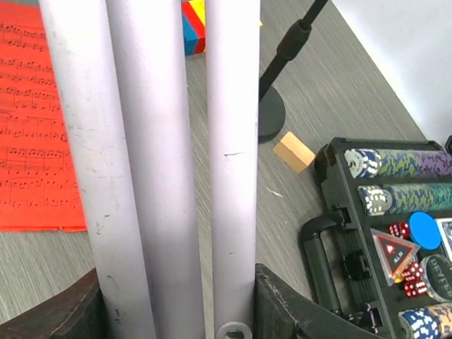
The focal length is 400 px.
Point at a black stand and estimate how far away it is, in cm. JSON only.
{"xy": [295, 38], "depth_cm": 42.6}
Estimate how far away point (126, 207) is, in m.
0.10
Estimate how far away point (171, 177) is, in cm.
11.1
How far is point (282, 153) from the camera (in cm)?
53.4
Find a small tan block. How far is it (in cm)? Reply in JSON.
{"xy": [292, 151], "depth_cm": 52.1}
